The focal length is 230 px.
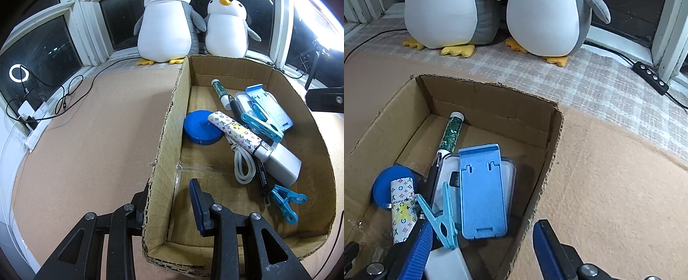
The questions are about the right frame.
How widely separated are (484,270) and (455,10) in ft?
1.139

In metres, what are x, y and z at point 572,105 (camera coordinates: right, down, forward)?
(0.074, -0.045, 0.295)

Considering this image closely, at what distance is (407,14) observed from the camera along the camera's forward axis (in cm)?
33.9

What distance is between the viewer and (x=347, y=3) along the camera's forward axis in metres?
0.429

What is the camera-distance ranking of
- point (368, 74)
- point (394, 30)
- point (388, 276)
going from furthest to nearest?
point (394, 30) → point (368, 74) → point (388, 276)

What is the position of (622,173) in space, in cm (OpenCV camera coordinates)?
(12.0, 3.4, 23.8)

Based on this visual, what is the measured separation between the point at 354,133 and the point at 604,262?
347mm

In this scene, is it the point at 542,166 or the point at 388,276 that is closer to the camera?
the point at 388,276

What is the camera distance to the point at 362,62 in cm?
37.4

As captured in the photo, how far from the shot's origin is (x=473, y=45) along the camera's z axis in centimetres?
36.9

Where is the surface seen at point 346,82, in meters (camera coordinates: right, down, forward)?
(-0.315, -0.121, 0.344)

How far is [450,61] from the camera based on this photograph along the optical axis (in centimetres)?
35.3

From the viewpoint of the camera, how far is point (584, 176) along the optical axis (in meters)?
0.236

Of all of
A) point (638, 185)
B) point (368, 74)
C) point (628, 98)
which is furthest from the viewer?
point (368, 74)

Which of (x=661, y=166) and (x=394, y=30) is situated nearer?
(x=661, y=166)

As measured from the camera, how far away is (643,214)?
0.689 feet

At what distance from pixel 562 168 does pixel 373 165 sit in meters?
0.200

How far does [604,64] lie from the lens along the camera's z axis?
1.141 ft

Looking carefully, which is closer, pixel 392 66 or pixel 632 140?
pixel 632 140

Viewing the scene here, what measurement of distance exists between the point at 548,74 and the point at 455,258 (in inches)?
10.66

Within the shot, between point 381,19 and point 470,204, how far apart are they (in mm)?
610

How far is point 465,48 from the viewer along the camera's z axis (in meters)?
0.360

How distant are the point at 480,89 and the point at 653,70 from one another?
31.5 centimetres
